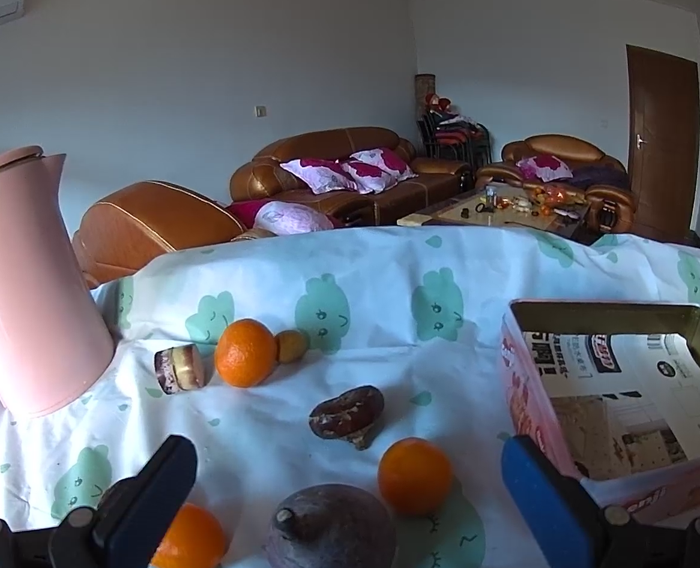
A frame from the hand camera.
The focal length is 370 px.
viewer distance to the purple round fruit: 99 millimetres
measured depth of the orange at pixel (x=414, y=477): 141 millimetres
